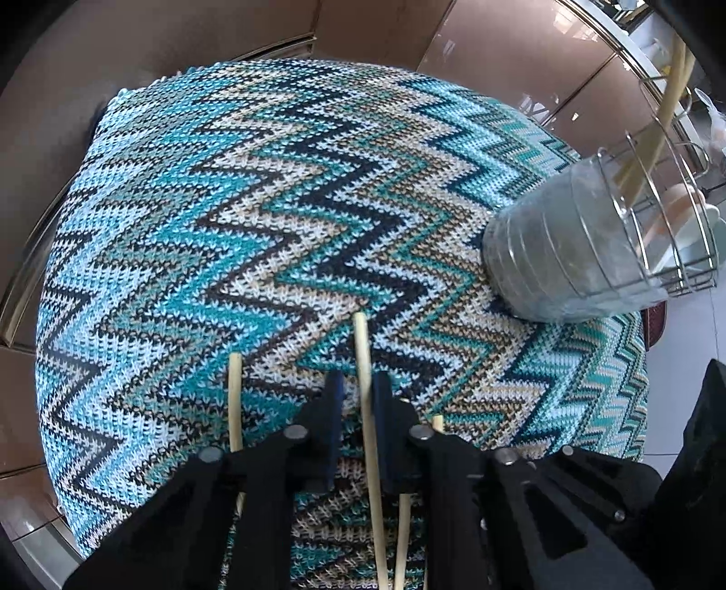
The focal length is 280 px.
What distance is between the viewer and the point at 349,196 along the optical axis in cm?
14.5

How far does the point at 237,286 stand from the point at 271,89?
6.10 inches

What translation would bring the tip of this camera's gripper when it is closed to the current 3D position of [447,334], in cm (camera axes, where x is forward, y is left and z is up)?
(1.0, -4.6, 2.0)

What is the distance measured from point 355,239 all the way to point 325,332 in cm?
5.0

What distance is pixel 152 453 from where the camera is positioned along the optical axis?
0.295 ft

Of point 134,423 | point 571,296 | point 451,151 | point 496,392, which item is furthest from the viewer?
point 451,151

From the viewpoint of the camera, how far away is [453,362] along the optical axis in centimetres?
13.7

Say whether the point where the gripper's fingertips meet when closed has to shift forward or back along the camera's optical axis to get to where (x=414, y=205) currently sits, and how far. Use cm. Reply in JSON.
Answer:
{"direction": "forward", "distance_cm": 2.4}

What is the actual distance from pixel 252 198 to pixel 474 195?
0.472 feet

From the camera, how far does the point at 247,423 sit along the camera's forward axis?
0.11 metres

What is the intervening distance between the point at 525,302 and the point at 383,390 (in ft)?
0.33

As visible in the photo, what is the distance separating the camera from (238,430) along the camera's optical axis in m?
0.10

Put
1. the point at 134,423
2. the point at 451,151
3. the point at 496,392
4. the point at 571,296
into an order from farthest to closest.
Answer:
the point at 451,151, the point at 496,392, the point at 571,296, the point at 134,423

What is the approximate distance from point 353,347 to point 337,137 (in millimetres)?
129

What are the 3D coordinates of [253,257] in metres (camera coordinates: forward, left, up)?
(0.124, 0.050, 0.023)

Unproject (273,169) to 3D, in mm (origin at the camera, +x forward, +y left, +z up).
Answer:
(137, 48, 76)

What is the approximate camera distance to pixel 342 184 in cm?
14.6

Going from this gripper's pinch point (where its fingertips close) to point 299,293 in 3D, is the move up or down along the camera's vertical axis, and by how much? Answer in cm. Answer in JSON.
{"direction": "up", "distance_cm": 4.0}

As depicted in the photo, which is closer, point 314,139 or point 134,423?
point 134,423

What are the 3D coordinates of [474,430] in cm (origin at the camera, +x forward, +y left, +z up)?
(13.2, -6.3, -6.8)

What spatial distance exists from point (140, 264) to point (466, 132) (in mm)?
249

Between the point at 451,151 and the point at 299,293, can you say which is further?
the point at 451,151

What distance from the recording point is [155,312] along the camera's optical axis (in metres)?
0.11

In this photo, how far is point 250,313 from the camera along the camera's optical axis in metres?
0.12

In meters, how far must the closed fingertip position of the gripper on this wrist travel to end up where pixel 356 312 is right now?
0.03

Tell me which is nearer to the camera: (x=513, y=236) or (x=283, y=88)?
(x=513, y=236)

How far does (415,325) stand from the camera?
136 millimetres
